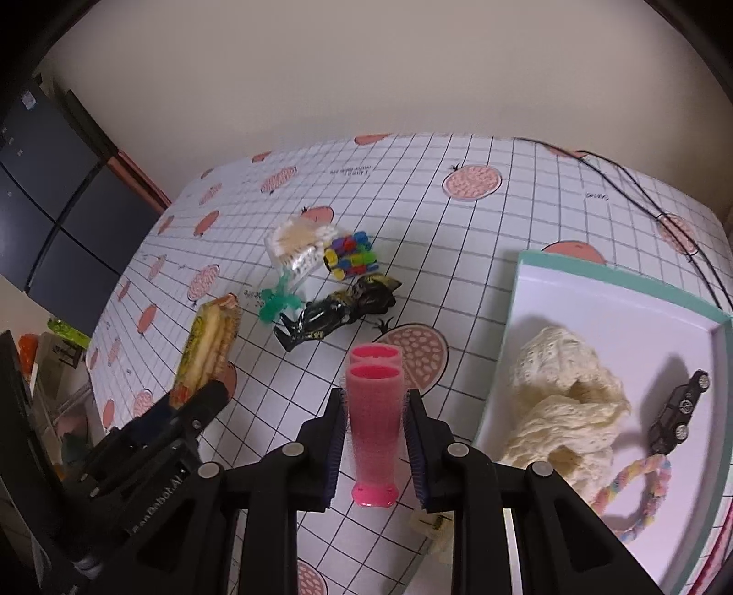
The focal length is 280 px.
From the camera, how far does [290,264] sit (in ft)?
0.856

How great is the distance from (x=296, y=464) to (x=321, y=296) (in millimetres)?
198

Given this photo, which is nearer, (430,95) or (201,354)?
(201,354)

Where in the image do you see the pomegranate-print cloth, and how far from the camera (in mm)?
(458,229), 238 mm

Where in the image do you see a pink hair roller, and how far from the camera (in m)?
(374, 421), 0.107 m

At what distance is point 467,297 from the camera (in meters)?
0.207

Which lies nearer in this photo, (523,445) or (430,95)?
(523,445)

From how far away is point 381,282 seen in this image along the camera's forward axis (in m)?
0.209

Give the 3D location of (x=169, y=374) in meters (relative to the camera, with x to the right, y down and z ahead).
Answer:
(-0.265, 0.070, 0.296)

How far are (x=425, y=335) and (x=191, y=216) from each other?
58.9 cm

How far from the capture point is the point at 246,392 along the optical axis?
23.8 centimetres

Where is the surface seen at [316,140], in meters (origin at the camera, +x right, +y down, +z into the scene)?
(-0.101, -0.334, 0.437)

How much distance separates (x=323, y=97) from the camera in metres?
0.356

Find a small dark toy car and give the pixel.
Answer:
[681, 412]

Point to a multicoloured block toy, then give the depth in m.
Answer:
(351, 259), 0.228 m

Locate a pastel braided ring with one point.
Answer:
(642, 494)

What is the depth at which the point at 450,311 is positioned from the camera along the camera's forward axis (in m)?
0.206

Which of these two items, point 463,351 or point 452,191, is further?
point 452,191

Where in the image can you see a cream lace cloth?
(564, 394)

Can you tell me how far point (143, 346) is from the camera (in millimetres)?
358

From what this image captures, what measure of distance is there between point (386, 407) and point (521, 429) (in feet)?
0.248

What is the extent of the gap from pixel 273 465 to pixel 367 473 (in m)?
0.063

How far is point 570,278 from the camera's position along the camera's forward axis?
171 mm
